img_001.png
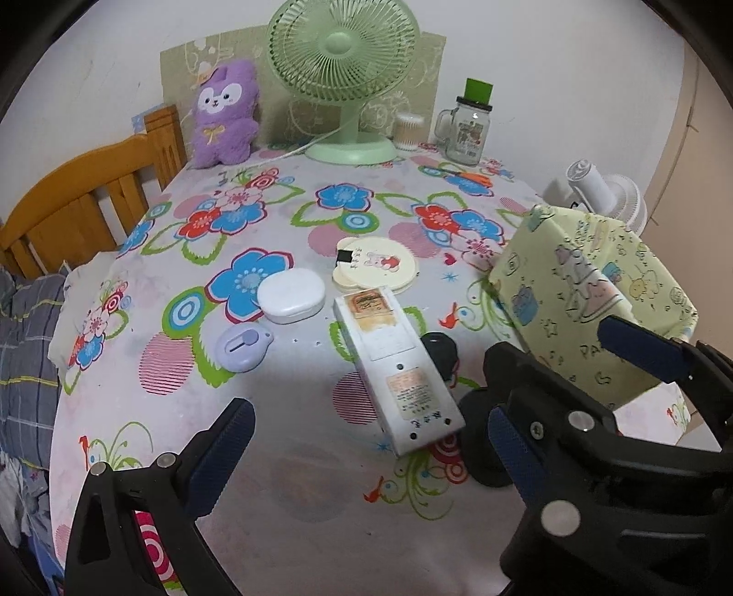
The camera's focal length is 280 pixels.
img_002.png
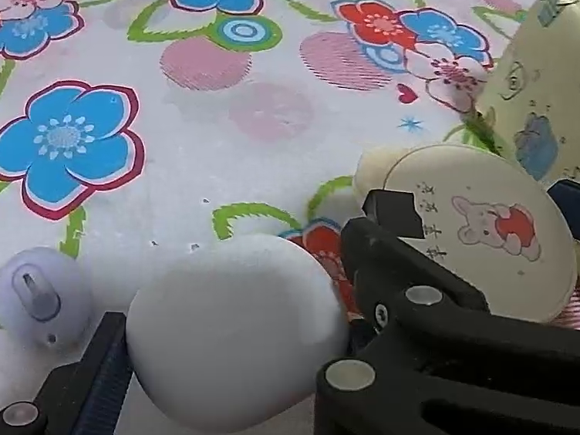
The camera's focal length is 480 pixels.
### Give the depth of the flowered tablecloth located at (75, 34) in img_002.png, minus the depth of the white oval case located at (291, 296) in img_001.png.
3.2 in.

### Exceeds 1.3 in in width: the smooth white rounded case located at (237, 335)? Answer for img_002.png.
Yes.

